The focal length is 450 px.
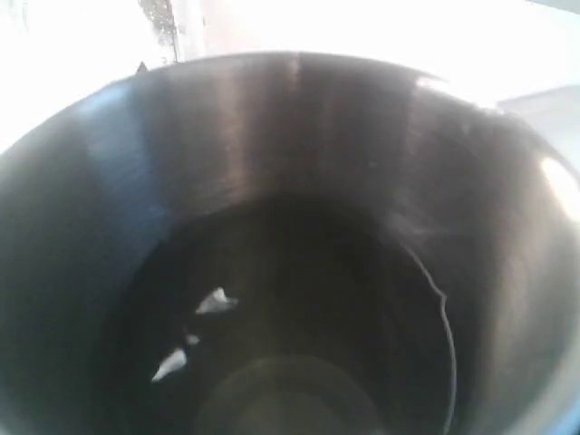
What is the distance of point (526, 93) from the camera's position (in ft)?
1.065

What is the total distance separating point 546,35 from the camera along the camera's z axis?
1.438ft

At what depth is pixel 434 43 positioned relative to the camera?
43.0 cm

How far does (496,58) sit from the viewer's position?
0.400m

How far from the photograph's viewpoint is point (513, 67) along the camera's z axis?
1.265 feet

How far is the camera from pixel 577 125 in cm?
30.9

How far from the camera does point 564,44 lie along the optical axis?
0.419 meters
